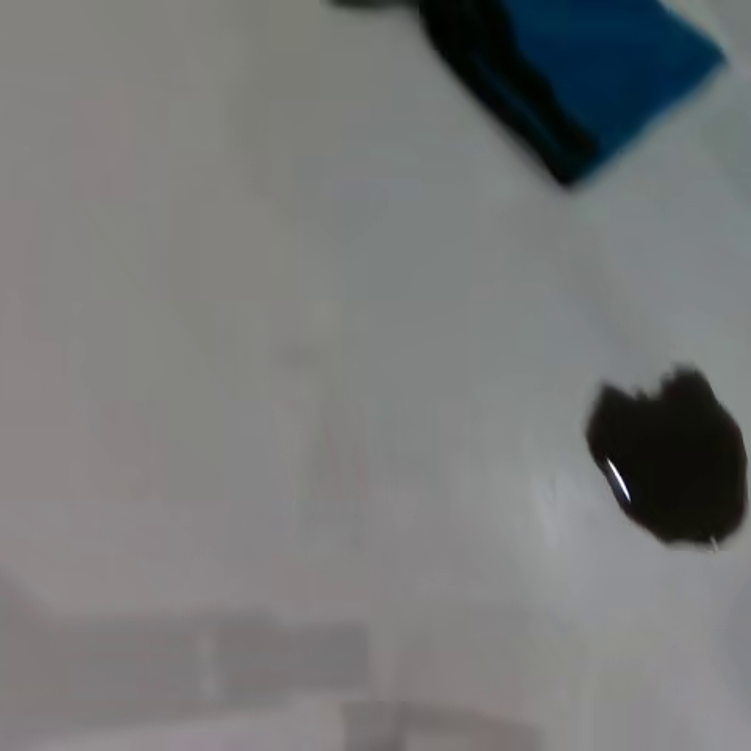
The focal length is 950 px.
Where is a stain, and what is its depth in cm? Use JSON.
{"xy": [668, 457], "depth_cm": 38.3}
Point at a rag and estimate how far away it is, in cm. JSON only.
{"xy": [589, 63], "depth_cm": 42.8}
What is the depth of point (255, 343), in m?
0.328
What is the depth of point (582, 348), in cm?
38.2
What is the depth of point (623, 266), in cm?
40.2
